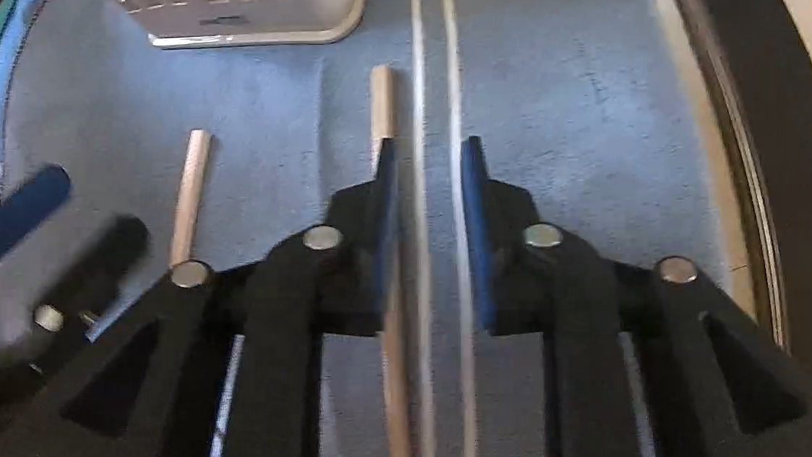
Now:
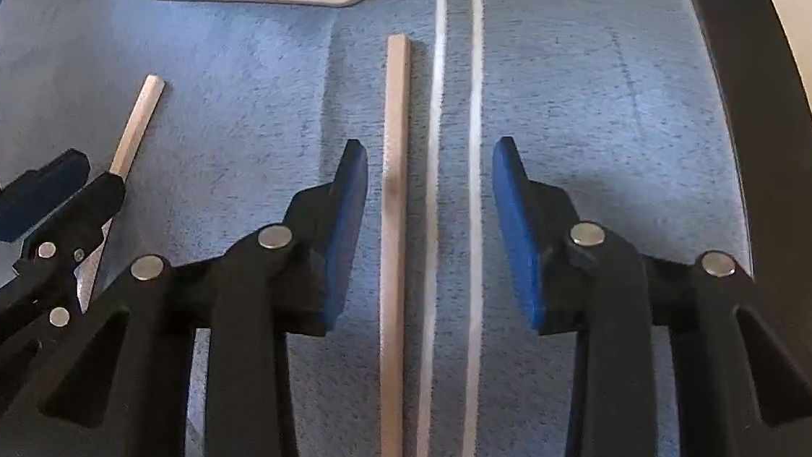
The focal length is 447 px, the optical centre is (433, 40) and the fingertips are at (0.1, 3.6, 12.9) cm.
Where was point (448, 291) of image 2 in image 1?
[440, 296]
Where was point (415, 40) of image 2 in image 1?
[396, 69]
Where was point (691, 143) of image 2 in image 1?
[660, 143]
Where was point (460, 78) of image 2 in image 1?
[439, 101]
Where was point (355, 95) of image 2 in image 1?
[346, 126]
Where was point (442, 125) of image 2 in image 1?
[425, 146]
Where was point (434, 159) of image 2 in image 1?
[420, 178]
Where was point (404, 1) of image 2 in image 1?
[386, 33]
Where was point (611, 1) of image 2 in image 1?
[578, 15]
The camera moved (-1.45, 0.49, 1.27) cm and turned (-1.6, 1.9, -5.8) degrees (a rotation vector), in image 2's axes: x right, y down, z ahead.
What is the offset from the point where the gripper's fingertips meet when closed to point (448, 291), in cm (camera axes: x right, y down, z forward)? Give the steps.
Match in image 1: (440, 296)
Lens distortion: too large to triangulate
Depth by eye ≈ 11.6 cm
Right of the camera ≈ 0.4 cm
Down from the camera ≈ 7.4 cm
From the fingertips = (right, down, depth) - fingertips = (0.4, 7.4, 11.6) - (0.1, 3.6, 12.9) = (0.3, 3.8, -1.3) cm
Would the fingertips close on that exact spot? no
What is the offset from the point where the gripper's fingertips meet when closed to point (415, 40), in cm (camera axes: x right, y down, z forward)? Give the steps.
Match in image 1: (396, 69)
Lens distortion: small
Corrected for the turn = (396, 69) rotated by (1.6, -1.9, 5.8) degrees = (379, 52)
Disparity in x = 379 - 415 = -36 px
Pixels from centre = 379 - 433 = -54 px
Depth = (focal length · move right - pixels from centre · move ahead) / disparity = (447 · (-1.45) - (-54) · 1.27) / (-36) = (-648.15 - (-68.58)) / (-36) = -579.57 / (-36) = 16.1 cm
Right of the camera = (x - centre x) · depth / focal length = (415 - 433) · 16.1 / 447 = -0.6 cm
Down from the camera = (y - centre y) · depth / focal length = (40 - 40) · 16.1 / 447 = 0.0 cm
From the fingertips = (right, down, depth) - fingertips = (-0.6, 0.0, 16.1) - (0.1, 3.6, 12.9) = (-0.7, -3.6, 3.2) cm
Would the fingertips close on that exact spot? no
